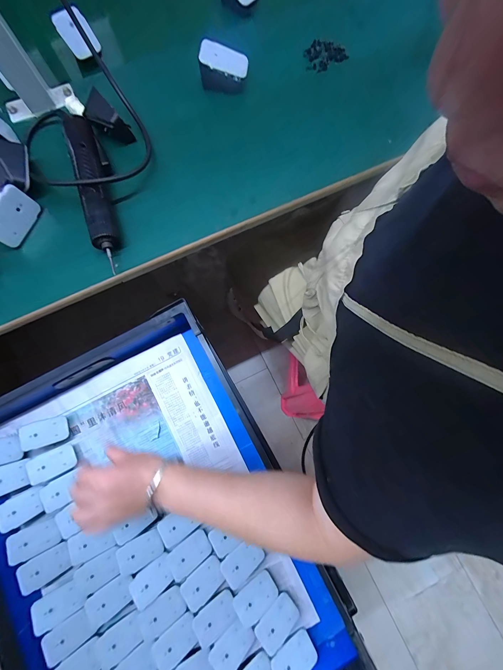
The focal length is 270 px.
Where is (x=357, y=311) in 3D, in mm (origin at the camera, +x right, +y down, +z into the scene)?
(84, -18, 211)

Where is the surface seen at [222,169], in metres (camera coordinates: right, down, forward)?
(-0.048, -0.278, 0.449)

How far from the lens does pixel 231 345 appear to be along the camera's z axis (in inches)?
43.93

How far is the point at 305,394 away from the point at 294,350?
8.55 inches

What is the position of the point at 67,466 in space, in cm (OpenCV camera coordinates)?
(-32.3, 23.0, 46.7)

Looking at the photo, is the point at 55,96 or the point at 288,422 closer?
the point at 55,96

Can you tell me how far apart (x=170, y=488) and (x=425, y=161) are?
433mm

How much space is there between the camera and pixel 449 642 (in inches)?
34.89

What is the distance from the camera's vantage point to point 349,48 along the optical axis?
0.437m

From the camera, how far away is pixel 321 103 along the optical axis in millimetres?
446

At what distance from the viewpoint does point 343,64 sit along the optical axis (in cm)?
43.8

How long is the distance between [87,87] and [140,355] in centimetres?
45.6

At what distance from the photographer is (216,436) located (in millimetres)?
504

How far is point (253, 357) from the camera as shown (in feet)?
3.496

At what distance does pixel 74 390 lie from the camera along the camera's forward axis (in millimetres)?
505

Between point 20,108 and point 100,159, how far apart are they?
0.640 feet

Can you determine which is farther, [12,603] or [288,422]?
[288,422]

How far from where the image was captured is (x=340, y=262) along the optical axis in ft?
0.933

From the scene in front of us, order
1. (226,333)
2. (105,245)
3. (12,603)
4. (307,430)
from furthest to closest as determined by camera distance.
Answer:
(226,333) → (307,430) → (12,603) → (105,245)

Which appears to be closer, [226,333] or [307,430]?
[307,430]

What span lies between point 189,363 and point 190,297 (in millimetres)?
604

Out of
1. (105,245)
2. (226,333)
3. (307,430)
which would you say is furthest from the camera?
(226,333)

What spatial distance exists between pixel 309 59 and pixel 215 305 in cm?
79.1
